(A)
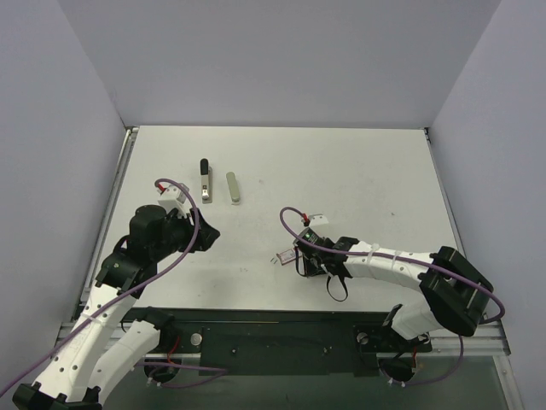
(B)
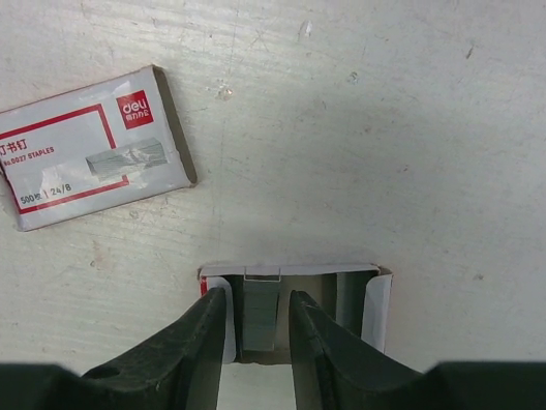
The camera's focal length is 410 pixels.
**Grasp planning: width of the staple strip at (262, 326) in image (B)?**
Approximately 1.3 cm.

